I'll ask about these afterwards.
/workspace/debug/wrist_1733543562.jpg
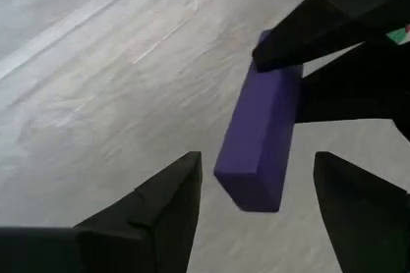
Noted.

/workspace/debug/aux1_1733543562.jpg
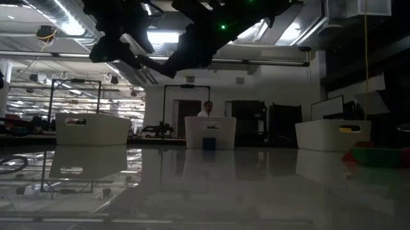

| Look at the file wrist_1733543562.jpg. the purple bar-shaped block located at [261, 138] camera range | 0.098 m |
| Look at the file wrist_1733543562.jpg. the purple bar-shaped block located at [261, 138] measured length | 0.050 m |
